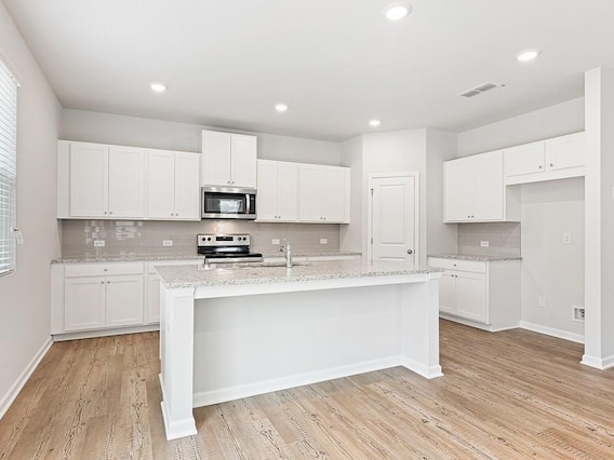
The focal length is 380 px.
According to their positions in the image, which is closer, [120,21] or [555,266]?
[120,21]

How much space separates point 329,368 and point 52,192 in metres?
3.34

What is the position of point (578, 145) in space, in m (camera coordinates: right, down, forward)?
(2.73, -0.85, 3.93)

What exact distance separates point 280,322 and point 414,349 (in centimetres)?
122

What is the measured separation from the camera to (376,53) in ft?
10.3

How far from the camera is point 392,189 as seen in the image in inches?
216

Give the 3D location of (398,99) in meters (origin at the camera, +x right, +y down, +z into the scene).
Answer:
(1.00, -1.44, 4.24)

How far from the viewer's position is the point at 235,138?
5036mm

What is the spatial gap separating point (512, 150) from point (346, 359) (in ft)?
10.7

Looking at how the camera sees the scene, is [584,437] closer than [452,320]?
Yes

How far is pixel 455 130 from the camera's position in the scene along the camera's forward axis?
5471mm

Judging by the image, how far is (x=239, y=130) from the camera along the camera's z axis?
5357mm

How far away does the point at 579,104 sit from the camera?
420cm

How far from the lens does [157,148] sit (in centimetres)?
491

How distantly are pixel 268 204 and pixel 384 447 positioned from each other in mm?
3721

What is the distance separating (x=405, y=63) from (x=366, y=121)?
1.74 meters

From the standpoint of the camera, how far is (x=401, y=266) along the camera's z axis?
3.30 m

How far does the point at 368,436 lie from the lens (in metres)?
2.24

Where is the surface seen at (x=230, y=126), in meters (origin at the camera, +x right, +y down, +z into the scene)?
(-1.05, -1.42, 5.19)

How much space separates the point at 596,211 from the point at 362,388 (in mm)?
2629

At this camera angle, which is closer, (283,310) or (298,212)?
(283,310)

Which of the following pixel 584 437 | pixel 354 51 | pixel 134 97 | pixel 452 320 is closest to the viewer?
pixel 584 437

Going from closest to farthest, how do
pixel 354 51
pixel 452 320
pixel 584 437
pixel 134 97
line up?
pixel 584 437 < pixel 354 51 < pixel 134 97 < pixel 452 320
